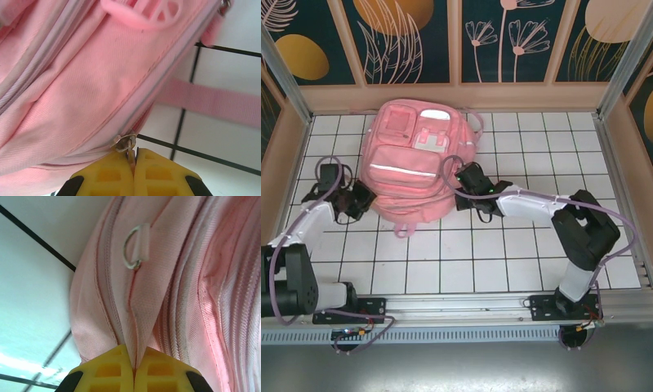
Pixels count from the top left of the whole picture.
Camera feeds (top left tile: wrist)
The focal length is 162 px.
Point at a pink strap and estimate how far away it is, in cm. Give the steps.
Location: (212, 100)
Opposite edges: (208, 115), (213, 88)
Size in pixels = sqrt((213 - 208)^2 + (115 - 88)^2) = 27 px
Physical size: about 2.5 cm
Distance = focal length * physical size / size in pixels = 162 * 2.5 / 27 = 15.0 cm
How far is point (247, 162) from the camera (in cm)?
13.3
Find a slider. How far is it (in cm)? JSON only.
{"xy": [123, 142], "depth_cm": 8.1}
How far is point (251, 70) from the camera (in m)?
0.143
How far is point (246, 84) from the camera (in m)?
0.142
